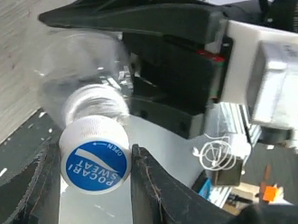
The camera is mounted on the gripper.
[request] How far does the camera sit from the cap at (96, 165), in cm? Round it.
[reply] That's 14 cm.
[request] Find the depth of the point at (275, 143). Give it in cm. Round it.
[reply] I'd estimate 23 cm.
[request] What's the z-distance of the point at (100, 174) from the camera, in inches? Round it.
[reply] Depth: 5 in.
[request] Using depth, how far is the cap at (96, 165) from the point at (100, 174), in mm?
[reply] About 5 mm, straight-line.
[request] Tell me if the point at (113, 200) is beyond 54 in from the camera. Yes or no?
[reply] No
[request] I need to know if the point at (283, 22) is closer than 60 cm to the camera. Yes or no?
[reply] Yes
